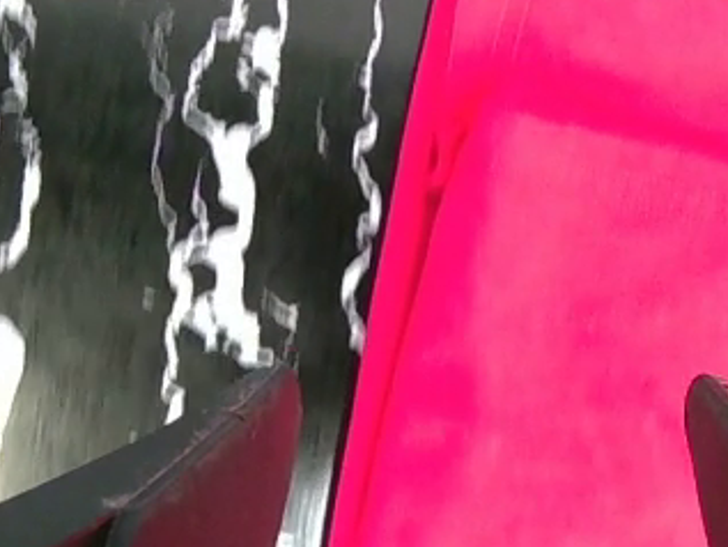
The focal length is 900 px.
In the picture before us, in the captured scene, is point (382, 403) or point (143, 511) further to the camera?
point (382, 403)

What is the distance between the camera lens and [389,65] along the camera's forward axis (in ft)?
0.86

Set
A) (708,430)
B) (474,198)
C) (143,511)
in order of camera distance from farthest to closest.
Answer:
(474,198) > (708,430) > (143,511)

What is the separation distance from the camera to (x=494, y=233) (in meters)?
0.24

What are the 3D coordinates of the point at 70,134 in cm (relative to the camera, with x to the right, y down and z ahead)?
(-7.6, -3.7, 25.0)

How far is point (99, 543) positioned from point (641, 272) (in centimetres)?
19.4

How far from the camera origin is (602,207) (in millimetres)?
245

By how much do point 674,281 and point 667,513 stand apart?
0.224 feet

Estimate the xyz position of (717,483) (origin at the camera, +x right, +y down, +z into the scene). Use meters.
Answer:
(0.052, 0.031, 0.126)

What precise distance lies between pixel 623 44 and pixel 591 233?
2.44 inches

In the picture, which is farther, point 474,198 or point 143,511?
point 474,198

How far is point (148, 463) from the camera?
106 millimetres

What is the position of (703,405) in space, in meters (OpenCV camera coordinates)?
(0.055, 0.021, 0.138)

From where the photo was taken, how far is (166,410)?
0.827 feet

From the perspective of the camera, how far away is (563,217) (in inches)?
9.60

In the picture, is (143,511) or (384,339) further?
(384,339)

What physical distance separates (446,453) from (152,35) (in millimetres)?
138

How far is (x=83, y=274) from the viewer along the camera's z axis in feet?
0.82

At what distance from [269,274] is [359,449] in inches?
2.14

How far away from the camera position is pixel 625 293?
0.808ft

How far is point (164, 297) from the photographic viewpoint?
0.829 feet

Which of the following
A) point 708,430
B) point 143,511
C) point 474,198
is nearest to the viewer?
point 143,511

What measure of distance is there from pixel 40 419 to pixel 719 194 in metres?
0.20
